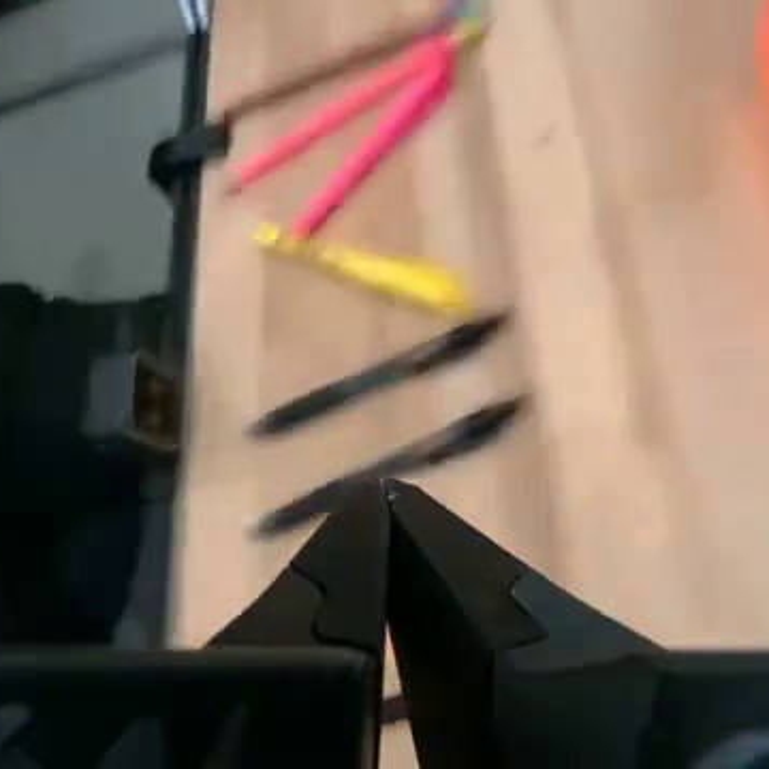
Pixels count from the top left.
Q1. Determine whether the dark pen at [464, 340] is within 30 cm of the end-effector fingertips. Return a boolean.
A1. True

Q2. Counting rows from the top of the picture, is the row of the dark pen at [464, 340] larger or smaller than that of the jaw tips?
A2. The row number is smaller for the dark pen at [464, 340].

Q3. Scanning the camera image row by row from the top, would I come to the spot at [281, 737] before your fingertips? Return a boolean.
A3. False.

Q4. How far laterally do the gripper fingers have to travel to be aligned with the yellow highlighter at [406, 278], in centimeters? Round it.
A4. Something like 3 cm right.

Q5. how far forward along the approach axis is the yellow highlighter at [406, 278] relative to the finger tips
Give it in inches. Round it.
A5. 9 in forward.

